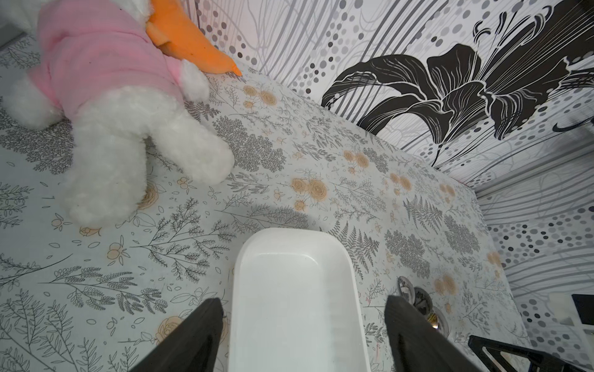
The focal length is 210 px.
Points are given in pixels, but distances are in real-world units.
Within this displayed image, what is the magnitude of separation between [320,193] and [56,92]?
37.4 cm

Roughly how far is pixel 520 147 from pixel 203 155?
83.4 cm

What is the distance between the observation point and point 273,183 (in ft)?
1.220

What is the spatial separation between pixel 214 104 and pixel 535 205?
0.913m

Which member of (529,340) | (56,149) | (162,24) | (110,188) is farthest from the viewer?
(529,340)

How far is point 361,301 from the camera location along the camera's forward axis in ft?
1.150

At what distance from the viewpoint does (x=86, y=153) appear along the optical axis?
0.219 metres

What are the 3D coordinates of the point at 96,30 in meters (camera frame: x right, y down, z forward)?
(-0.220, -0.158, 0.225)

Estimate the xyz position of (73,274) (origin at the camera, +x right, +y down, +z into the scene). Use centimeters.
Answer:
(-23.6, 8.4, 21.6)

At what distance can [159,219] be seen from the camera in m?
0.270

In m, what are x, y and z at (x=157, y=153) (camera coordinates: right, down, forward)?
(-0.208, -0.045, 0.304)

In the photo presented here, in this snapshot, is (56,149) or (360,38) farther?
(360,38)

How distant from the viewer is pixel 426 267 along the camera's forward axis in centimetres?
45.8

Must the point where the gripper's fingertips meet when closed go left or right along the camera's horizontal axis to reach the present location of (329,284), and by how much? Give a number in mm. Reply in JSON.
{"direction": "right", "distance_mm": 44}

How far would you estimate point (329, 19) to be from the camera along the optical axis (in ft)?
1.316

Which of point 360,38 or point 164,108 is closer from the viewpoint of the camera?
point 164,108

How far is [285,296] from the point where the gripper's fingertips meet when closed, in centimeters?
22.3

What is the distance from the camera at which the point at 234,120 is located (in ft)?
1.288

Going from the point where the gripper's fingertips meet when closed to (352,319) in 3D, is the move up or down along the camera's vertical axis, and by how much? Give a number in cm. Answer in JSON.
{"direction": "down", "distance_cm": 11.1}

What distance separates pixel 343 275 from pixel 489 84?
52.9 centimetres

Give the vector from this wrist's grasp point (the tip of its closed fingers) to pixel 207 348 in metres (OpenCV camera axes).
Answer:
(-0.037, 0.009, -0.013)

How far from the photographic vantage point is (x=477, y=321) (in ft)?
1.506

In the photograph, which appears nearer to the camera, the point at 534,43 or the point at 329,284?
the point at 329,284

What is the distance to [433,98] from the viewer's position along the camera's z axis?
511 mm

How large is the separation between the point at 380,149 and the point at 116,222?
1.843ft

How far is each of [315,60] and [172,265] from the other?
17.65 inches

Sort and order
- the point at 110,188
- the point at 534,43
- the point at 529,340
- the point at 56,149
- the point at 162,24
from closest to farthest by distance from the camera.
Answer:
the point at 110,188
the point at 56,149
the point at 162,24
the point at 534,43
the point at 529,340
